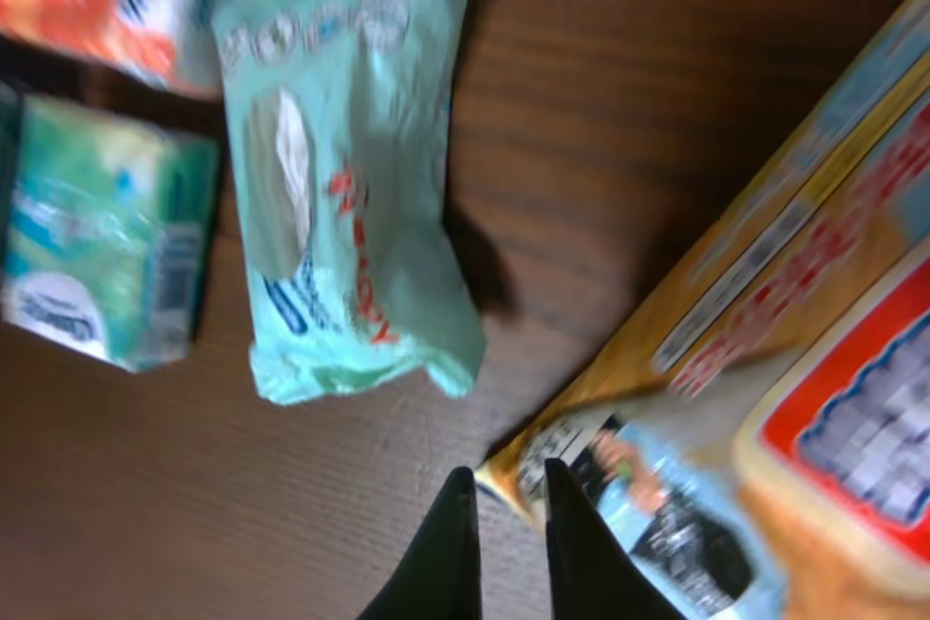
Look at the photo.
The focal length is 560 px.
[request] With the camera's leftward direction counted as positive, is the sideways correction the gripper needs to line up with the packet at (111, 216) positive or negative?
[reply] positive
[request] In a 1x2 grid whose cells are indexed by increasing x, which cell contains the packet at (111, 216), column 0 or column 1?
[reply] column 0
